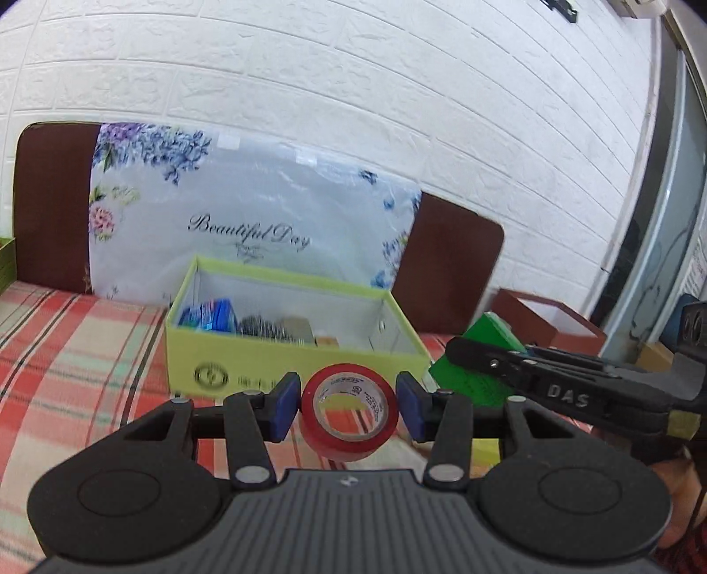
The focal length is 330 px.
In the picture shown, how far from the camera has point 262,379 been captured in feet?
1.04

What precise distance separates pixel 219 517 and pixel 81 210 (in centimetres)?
48.4

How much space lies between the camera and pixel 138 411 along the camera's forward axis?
26.3 centimetres

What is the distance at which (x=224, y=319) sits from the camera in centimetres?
32.0

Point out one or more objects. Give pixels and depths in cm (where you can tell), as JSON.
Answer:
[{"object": "blue packet", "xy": [212, 316], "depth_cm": 31.7}, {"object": "light green box", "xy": [248, 362], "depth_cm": 30.3}, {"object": "brown box", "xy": [548, 322]}]

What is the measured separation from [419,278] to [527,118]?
38.9 cm

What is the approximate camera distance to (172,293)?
1.441 feet

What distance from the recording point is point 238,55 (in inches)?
13.13

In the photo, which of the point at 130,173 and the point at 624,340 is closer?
the point at 130,173

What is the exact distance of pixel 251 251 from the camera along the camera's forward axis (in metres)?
0.45

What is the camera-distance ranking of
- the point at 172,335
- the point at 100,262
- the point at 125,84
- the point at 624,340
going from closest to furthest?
1. the point at 172,335
2. the point at 125,84
3. the point at 100,262
4. the point at 624,340

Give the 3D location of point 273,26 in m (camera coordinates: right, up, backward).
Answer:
(-0.102, 0.372, -0.324)

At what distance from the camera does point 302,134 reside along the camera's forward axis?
415 millimetres

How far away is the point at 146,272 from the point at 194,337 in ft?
0.71

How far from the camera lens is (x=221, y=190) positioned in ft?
1.30

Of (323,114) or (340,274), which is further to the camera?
(340,274)

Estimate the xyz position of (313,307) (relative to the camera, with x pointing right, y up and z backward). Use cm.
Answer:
(-4.9, -1.2, -47.0)

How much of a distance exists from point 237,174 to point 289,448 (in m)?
0.34
